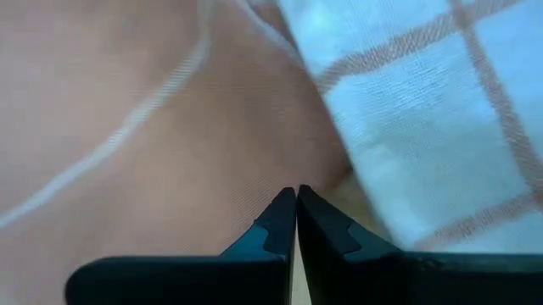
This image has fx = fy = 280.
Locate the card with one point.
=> I can't see the card here.
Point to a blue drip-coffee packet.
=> I can't see the blue drip-coffee packet here.
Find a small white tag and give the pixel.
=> I can't see the small white tag here.
